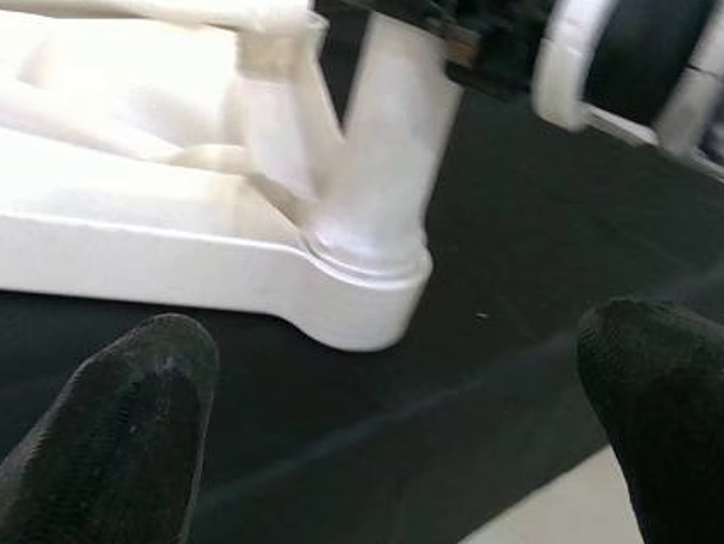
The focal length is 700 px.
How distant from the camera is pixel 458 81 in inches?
8.72

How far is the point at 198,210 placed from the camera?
288mm

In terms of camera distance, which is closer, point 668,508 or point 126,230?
point 668,508

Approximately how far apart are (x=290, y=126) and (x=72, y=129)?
0.100 metres

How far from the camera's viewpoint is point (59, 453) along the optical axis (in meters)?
0.066

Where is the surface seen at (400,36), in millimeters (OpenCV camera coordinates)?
(12, -75, 223)

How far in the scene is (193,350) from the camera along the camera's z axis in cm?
9.1

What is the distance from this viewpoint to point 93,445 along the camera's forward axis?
0.068 meters

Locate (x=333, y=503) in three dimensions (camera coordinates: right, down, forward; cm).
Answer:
(-1.0, 8.6, 26.3)

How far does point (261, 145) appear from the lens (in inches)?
13.11

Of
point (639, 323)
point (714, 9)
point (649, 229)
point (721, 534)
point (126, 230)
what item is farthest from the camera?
point (649, 229)

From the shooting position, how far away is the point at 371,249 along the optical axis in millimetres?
269

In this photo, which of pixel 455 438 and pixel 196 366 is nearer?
pixel 196 366

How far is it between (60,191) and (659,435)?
0.251 meters

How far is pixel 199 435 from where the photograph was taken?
0.092 metres

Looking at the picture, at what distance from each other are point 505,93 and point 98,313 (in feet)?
0.579

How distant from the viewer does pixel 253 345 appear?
0.938 feet

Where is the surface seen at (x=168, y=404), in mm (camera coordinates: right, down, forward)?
(-22, 15, 80)

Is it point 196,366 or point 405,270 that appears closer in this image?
point 196,366

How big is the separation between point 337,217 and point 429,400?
3.36 inches

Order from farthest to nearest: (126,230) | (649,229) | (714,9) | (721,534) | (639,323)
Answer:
(649,229) > (126,230) > (714,9) > (639,323) > (721,534)

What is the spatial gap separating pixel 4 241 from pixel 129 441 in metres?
0.211

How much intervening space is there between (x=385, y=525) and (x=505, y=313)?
0.122m
